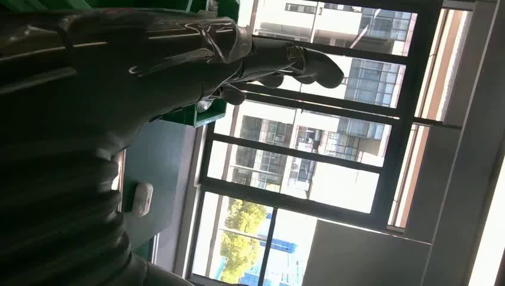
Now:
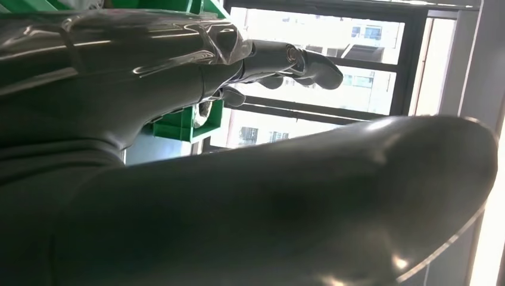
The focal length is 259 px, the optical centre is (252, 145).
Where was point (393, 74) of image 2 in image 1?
[403, 67]
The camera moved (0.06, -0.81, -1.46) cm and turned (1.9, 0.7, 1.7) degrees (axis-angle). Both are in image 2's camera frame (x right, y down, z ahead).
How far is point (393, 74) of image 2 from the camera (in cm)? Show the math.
Same point in image 1: (403, 67)
Lens distortion: small
Corrected for the turn = (403, 67) rotated by (-1.9, -0.7, -1.7) degrees = (395, 72)
Disparity in x = 395 - 393 = 2 px, too small to triangulate
Estimated depth: about 156.8 cm
